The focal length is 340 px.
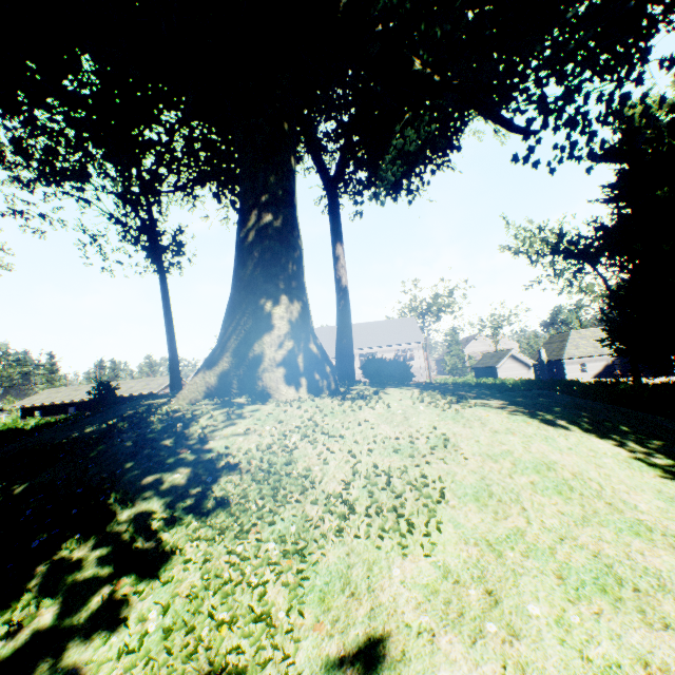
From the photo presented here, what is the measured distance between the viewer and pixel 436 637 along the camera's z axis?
8.72ft

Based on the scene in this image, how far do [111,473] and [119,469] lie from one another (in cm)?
55

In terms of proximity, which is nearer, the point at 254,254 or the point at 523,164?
the point at 254,254

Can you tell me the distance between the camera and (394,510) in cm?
424

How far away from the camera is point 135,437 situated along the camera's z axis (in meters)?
7.55

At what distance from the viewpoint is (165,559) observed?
4.04 m

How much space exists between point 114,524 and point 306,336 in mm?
5862

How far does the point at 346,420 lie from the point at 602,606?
185 inches

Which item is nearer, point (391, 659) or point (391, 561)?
point (391, 659)

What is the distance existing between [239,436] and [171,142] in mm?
18398

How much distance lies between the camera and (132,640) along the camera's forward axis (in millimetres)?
3146

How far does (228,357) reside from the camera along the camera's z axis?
9.27m

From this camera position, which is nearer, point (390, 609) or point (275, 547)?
point (390, 609)

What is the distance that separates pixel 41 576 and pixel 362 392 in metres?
6.78

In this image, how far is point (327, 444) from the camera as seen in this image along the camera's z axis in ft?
19.7

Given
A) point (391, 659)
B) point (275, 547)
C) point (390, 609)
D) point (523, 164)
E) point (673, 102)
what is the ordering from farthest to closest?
1. point (673, 102)
2. point (523, 164)
3. point (275, 547)
4. point (390, 609)
5. point (391, 659)

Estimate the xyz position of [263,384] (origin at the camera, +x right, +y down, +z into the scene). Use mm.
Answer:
(-1902, 1201, 8633)

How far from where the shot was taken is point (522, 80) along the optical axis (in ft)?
29.4

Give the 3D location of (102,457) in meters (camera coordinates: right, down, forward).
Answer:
(-4.92, 2.51, 7.07)

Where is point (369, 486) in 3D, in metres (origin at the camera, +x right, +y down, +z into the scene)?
(0.46, 2.11, 4.78)

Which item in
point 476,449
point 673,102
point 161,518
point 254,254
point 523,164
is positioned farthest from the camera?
point 673,102

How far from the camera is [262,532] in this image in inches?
161

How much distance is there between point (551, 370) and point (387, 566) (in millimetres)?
61435
